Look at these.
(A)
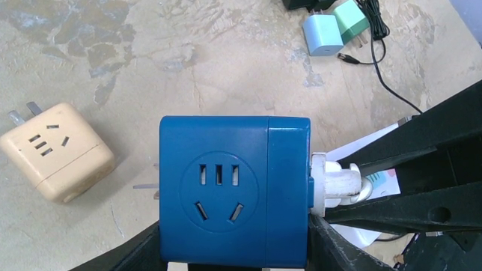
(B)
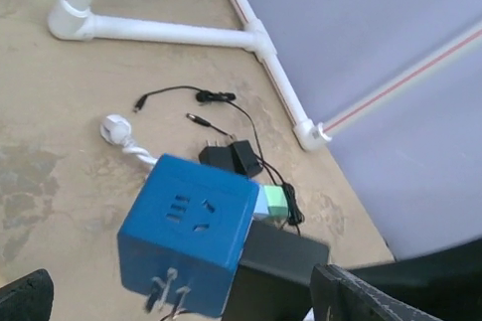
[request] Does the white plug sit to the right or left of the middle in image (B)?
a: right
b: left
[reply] b
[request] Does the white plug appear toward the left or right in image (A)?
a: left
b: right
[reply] b
